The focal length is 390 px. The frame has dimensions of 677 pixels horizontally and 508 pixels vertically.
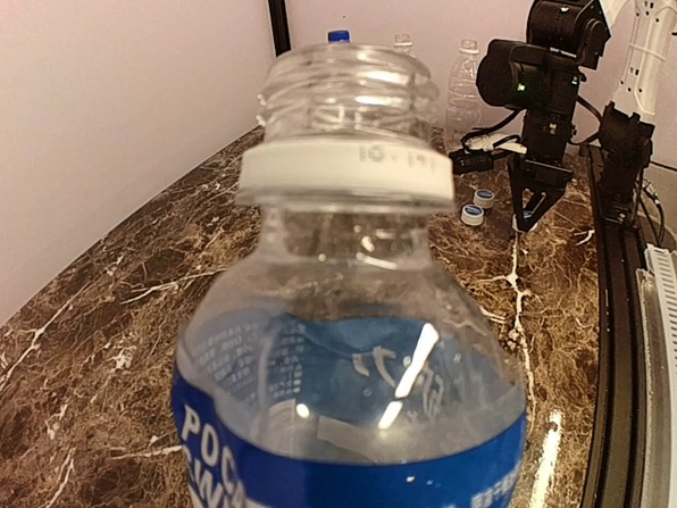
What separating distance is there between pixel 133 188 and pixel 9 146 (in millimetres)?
250

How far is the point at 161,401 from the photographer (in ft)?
1.08

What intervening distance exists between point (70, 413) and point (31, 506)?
0.11m

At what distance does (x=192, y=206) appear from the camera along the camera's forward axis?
603 millimetres

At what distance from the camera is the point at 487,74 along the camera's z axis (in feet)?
1.14

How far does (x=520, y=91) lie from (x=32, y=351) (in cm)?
63.4

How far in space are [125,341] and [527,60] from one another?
1.712 feet

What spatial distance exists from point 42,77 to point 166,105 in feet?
0.84

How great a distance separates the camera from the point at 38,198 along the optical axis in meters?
0.46

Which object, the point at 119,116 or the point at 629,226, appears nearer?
the point at 629,226

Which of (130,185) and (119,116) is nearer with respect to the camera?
(119,116)

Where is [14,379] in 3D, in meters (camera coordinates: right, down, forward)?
(-0.395, 0.154, 0.343)

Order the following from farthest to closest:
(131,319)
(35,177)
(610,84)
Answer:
1. (610,84)
2. (35,177)
3. (131,319)

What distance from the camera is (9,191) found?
0.42 metres

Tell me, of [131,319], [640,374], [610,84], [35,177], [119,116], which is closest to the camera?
[640,374]

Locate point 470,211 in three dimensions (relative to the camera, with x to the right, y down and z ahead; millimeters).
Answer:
(181, -57, 511)

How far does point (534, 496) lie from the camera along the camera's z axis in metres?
0.24

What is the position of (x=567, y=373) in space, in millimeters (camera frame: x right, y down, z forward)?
(221, 114, 319)

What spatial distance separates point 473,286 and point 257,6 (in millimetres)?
793

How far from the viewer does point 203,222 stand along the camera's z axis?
1.848ft

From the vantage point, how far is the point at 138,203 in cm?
64.4

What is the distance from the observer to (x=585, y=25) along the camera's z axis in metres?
0.29

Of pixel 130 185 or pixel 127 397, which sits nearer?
pixel 127 397
